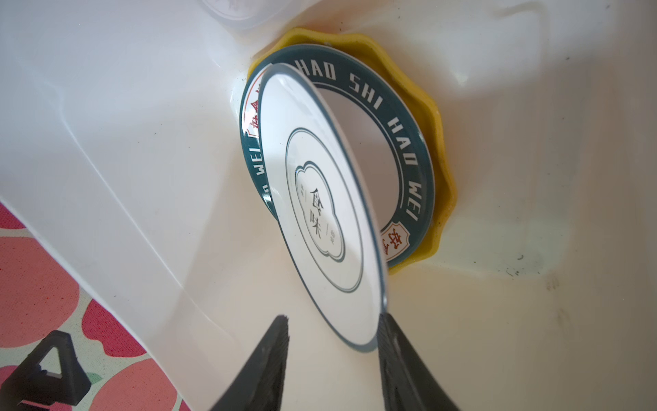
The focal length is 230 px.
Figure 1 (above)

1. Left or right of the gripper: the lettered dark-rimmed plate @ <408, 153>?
right
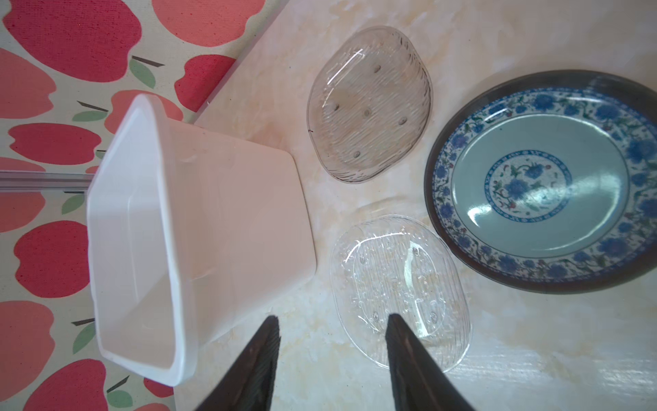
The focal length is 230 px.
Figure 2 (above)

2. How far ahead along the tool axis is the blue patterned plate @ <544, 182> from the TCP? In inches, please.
4.1 in
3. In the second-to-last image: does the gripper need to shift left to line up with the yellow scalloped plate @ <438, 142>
no
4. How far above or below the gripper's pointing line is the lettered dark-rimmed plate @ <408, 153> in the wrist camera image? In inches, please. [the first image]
up 2.0 in
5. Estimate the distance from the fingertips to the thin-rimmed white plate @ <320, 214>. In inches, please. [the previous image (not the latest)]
2.1 in
